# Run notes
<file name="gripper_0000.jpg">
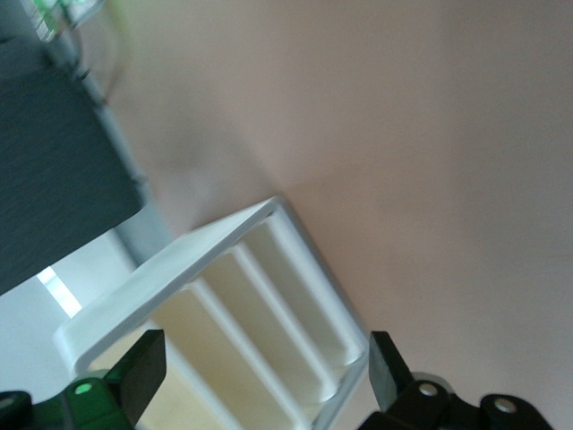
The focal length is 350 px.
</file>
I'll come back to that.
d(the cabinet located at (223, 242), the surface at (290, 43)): 22.2 centimeters
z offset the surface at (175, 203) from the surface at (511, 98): 45.8 centimeters
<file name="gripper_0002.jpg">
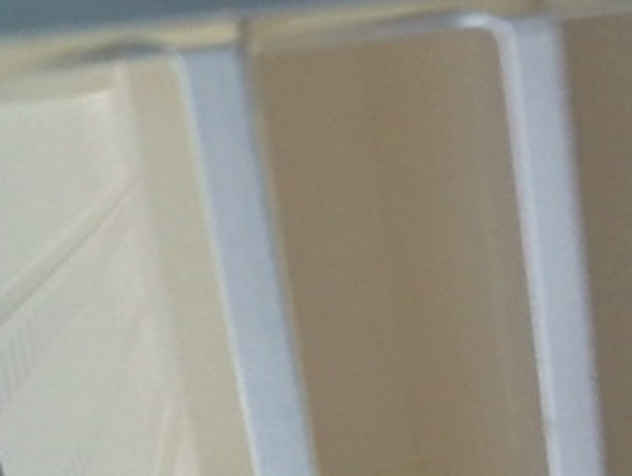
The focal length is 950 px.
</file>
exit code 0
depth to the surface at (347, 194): 54.5 centimeters
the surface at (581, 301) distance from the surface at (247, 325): 7.4 centimeters
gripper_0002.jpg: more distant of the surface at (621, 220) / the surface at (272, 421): The surface at (621, 220)
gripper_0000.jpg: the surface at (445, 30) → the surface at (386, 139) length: 9.8 centimeters
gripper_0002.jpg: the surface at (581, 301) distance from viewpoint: 20.8 centimeters
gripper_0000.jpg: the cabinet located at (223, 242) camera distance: 40.4 centimeters
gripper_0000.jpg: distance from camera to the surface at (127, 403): 11.8 centimeters
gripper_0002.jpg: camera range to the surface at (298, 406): 20.0 centimeters
